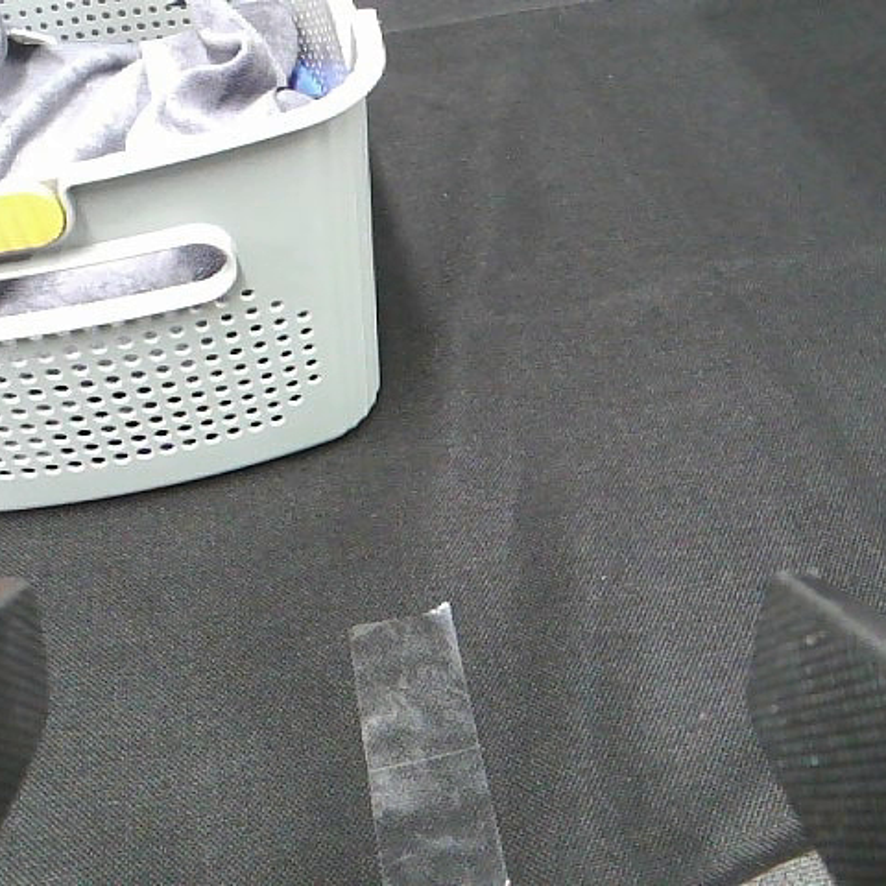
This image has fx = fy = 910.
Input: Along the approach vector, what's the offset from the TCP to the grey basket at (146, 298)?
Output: 244 mm
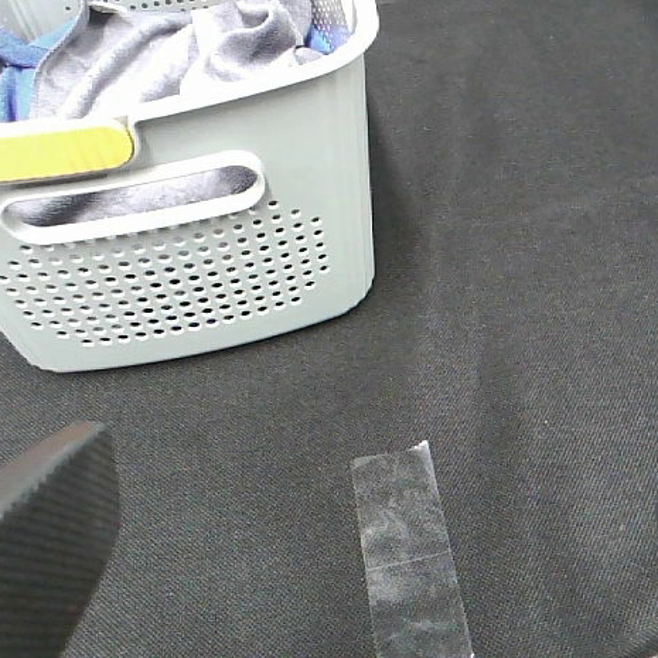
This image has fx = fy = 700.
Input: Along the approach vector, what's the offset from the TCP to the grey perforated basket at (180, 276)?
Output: 266 mm
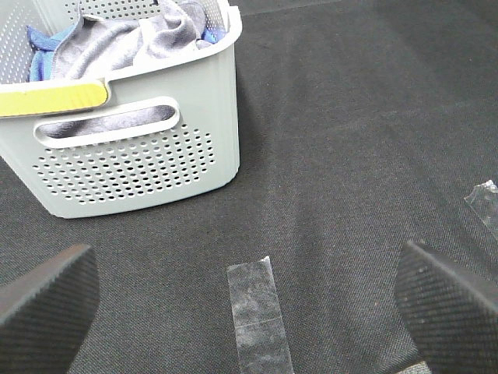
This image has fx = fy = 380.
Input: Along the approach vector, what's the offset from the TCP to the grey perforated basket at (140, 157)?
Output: 262 mm
